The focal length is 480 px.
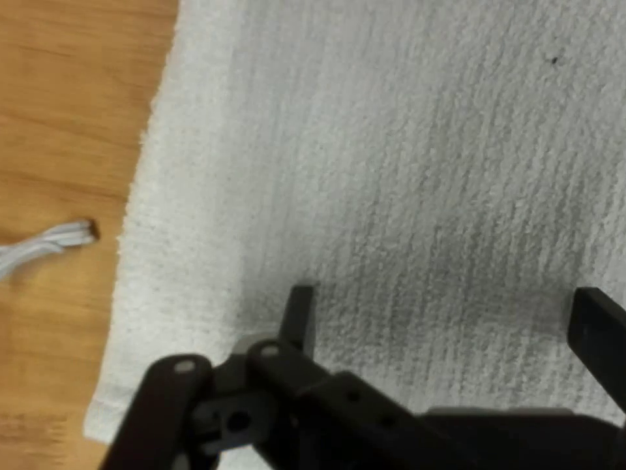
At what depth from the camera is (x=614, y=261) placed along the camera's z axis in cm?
15.4

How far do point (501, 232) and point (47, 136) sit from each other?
6.16 inches

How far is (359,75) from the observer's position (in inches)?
5.84

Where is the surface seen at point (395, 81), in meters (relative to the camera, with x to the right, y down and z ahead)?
(0.026, -0.048, 0.148)

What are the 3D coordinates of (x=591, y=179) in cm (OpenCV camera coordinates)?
(9.2, -1.8, 15.0)

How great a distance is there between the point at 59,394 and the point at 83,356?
1.9 centimetres

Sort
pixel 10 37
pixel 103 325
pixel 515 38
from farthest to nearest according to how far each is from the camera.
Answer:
pixel 103 325 → pixel 10 37 → pixel 515 38

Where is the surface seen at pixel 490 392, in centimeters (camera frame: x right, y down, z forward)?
(6.3, 5.6, 16.6)

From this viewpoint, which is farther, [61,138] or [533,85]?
[61,138]

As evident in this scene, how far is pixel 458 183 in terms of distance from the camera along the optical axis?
0.156 m

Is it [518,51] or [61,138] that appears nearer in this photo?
[518,51]

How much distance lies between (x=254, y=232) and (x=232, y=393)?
2.62 inches

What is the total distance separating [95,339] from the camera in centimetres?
18.6

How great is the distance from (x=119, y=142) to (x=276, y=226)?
0.060 meters

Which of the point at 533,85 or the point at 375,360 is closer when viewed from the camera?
the point at 533,85

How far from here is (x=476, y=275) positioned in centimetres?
16.0

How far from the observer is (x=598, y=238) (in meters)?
0.153

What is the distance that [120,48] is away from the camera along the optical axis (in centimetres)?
16.2

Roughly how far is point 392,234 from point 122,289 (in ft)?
0.324

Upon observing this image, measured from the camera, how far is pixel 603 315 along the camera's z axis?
0.133 m

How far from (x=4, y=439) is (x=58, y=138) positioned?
0.398ft

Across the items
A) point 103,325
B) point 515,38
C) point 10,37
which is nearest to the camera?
point 515,38

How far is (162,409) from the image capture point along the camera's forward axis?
0.316 ft
